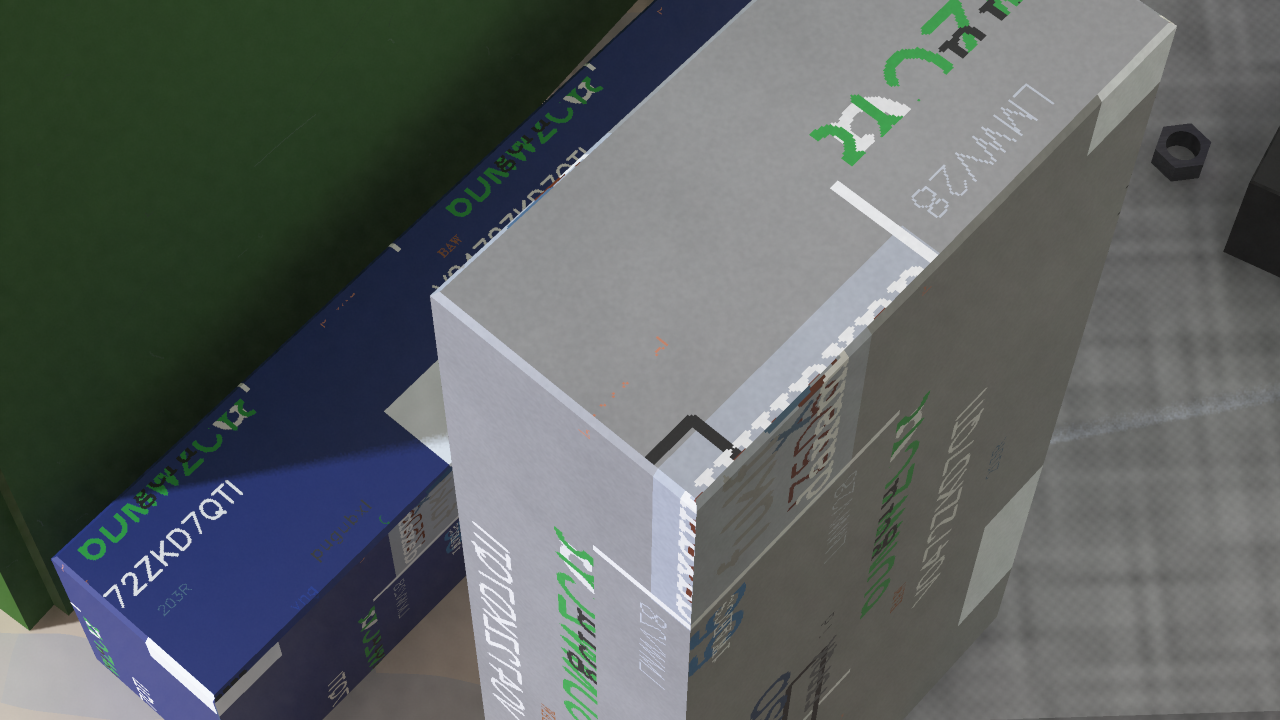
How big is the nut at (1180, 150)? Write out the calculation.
Real size ≈ 1.2 cm
Endpoints: (1171, 180), (1190, 123)
Size in the image = √((1190 - 1171)² + (180 - 123)²) = 60 px
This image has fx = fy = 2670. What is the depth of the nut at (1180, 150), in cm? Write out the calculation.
Distance from the camera = focal length × real size / size in the image = 2670 × 1.2 / 60 = 53.4 cm
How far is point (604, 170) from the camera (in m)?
0.304
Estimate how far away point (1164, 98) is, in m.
0.526
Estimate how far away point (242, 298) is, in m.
0.458
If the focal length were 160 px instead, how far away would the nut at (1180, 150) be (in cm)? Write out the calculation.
Distance from the camera = focal length × real size / size in the image = 160 × 1.2 / 60 = 3.2 cm
